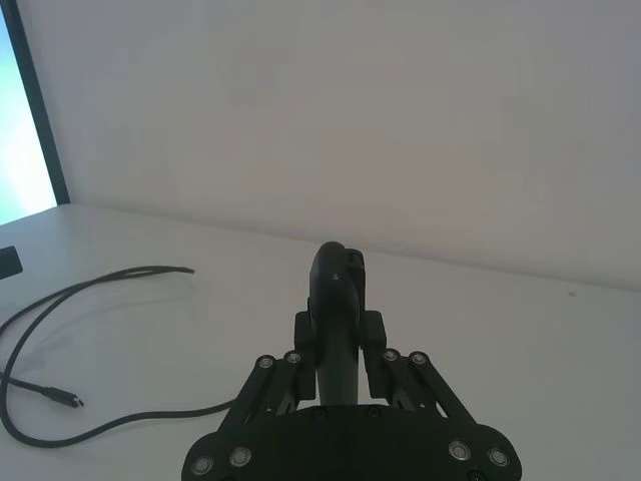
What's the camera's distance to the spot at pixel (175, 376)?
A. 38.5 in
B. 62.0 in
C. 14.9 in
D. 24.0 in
C.
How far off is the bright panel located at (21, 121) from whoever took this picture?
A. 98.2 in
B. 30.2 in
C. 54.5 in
B.
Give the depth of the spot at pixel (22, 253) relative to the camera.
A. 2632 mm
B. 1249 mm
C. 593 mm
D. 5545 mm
C.
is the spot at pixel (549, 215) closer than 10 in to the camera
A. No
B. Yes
A.
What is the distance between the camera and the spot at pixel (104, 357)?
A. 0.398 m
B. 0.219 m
A.
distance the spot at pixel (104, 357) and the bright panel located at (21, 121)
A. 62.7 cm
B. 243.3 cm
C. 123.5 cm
A.
